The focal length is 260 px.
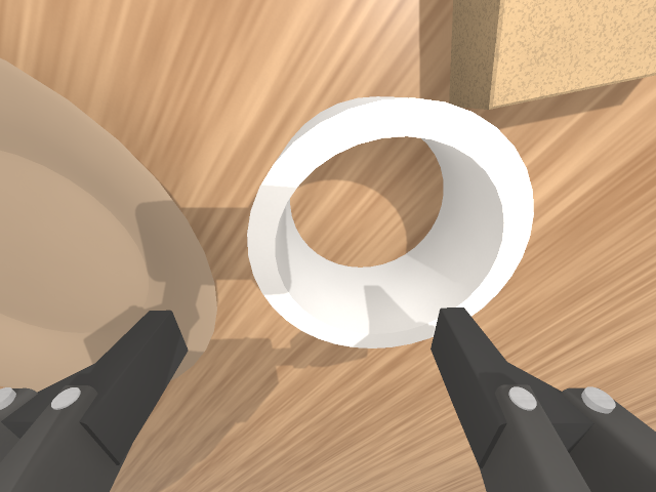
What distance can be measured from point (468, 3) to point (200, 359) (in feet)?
0.766

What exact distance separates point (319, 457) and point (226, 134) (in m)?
0.311

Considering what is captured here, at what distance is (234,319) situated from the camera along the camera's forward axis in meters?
0.168

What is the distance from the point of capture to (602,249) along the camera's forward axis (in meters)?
0.147

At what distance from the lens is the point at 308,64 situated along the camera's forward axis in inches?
3.96

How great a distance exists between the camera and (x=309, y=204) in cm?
12.9

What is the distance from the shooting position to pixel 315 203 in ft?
0.424

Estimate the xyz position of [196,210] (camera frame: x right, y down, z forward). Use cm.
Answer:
(-6.6, -1.8, 13.0)

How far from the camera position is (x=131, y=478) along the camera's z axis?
0.930 ft

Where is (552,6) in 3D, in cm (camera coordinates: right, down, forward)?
(6.0, -6.4, 7.0)

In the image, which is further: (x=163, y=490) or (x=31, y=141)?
(x=163, y=490)

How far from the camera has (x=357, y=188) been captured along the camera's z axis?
126 mm

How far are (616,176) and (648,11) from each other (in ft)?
0.268

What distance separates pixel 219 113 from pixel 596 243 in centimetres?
20.4

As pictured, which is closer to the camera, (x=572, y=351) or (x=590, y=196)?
(x=590, y=196)

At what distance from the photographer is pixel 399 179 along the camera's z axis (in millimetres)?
124

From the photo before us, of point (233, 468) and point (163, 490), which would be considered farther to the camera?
point (163, 490)
